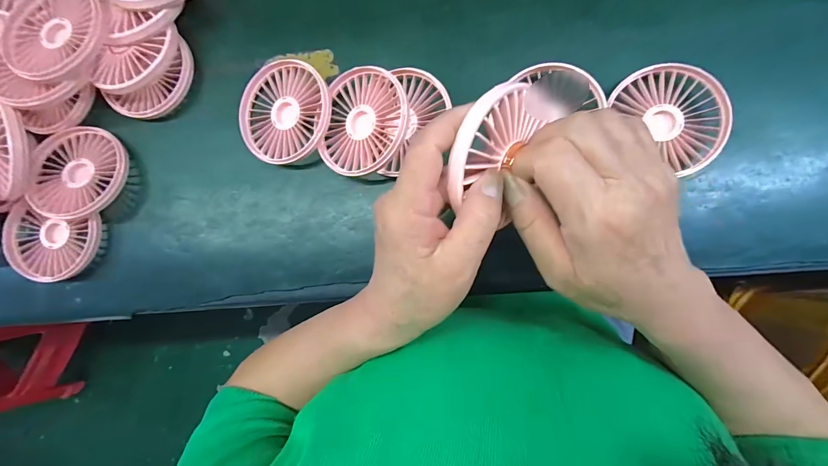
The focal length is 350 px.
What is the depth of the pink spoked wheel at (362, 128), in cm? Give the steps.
Edge pixels: (362, 66), (362, 176)
Actual size ≈ 9.1 cm
Apparent size = 176 - 66 = 110 px
Distance = focal length * actual size / apparent size = 350 * 9.1 / 110 = 29.0 cm
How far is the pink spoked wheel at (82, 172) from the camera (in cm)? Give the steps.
Edge pixels: (30, 172), (128, 172)
Actual size ≈ 9.2 cm
Apparent size = 128 - 30 = 98 px
Distance = focal length * actual size / apparent size = 350 * 9.2 / 98 = 32.9 cm
